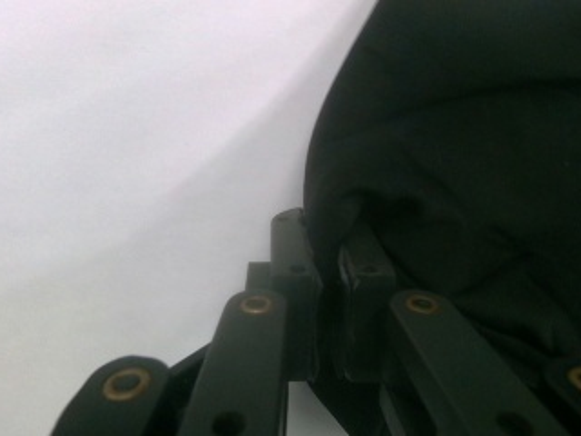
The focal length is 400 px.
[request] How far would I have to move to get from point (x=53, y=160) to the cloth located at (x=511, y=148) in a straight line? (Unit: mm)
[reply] 173 millimeters
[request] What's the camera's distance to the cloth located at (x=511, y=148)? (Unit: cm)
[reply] 16.6 centimeters
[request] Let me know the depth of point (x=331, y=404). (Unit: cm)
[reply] 9.4 centimeters
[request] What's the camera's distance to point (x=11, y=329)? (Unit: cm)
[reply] 10.6 centimeters
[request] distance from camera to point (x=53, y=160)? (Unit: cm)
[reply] 12.3 centimeters
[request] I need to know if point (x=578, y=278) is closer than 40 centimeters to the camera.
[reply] yes
